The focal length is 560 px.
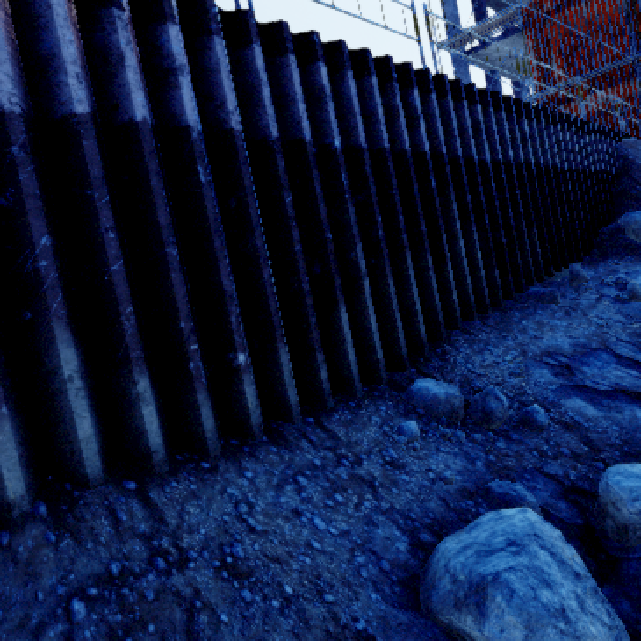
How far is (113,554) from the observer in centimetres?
347

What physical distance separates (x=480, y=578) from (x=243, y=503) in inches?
68.8

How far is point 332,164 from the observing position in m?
6.26

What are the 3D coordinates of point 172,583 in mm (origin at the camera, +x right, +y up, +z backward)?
(-914, -1631, -3432)

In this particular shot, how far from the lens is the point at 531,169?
35.4ft

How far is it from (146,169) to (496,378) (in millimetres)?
4643

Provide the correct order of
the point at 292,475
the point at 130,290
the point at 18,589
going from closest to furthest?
the point at 18,589
the point at 130,290
the point at 292,475

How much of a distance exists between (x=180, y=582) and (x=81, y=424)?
1225 millimetres

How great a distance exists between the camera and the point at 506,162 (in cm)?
1001

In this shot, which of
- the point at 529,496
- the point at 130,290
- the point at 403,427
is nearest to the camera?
the point at 130,290

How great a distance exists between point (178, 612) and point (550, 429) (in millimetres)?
4319

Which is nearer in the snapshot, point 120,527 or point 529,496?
point 120,527

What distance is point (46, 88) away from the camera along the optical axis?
3976mm

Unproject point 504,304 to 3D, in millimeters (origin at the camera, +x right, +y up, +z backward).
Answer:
(2962, 247, -9134)

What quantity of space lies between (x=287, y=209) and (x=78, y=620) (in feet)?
12.6

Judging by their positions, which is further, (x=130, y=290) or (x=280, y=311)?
(x=280, y=311)

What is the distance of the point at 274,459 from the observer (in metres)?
4.72

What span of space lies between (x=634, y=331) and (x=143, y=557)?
7599 millimetres

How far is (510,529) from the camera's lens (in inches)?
148

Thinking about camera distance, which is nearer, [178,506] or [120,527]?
[120,527]

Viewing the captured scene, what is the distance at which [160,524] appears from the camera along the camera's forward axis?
376cm

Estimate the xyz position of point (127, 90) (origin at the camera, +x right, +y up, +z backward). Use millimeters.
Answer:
(-1509, 1791, -4365)

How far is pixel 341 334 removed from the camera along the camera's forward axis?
5976 millimetres
